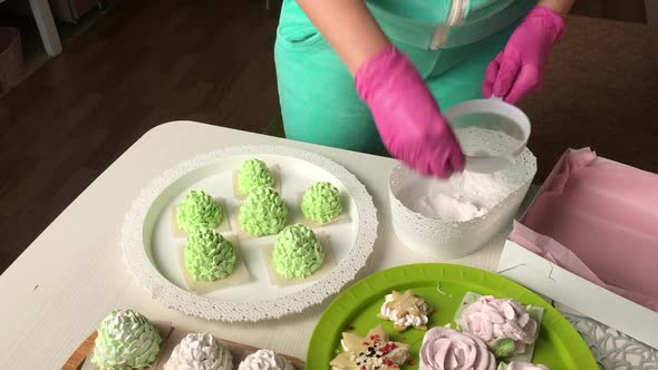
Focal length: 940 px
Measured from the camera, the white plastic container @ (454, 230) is 1162 millimetres away.
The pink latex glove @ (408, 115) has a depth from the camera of 1083 millimetres.
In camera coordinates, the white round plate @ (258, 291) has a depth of 1171 millimetres.
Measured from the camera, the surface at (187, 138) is 1399 millimetres away.
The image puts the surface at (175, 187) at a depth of 1302 millimetres.
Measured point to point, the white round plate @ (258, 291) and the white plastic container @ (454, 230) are 255 millimetres apart.
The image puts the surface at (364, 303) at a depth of 1136 millimetres.
